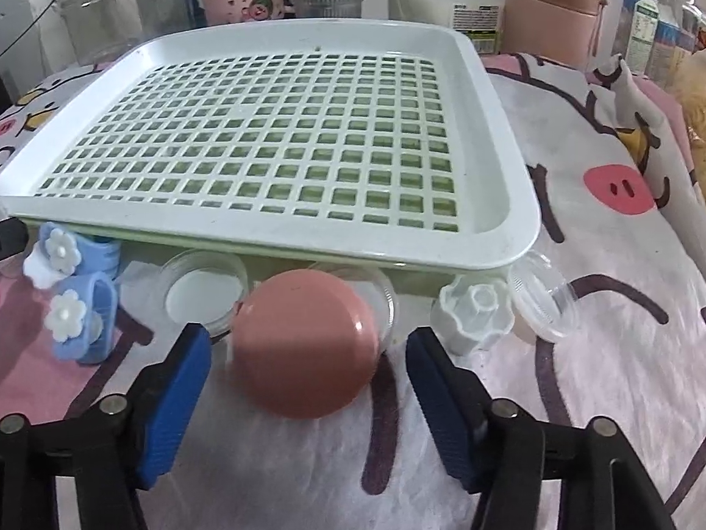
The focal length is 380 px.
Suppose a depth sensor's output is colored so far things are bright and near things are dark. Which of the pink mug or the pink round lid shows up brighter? The pink mug
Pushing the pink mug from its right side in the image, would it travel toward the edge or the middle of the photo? The edge
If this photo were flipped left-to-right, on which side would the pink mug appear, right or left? Right
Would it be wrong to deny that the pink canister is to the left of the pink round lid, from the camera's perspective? No
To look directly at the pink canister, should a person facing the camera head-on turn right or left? Left
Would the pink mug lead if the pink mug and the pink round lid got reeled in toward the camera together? No
